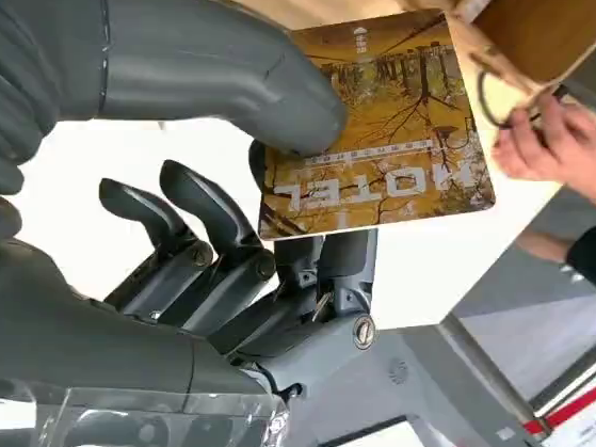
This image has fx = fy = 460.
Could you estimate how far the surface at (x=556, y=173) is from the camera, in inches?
about 19.2 in

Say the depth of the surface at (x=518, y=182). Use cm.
about 54.4 cm

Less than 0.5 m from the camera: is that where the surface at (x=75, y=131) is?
yes

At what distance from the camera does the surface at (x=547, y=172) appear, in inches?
about 19.1 in

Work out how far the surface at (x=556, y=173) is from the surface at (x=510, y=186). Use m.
about 0.060 m

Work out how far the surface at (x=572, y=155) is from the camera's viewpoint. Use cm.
about 46.7 cm

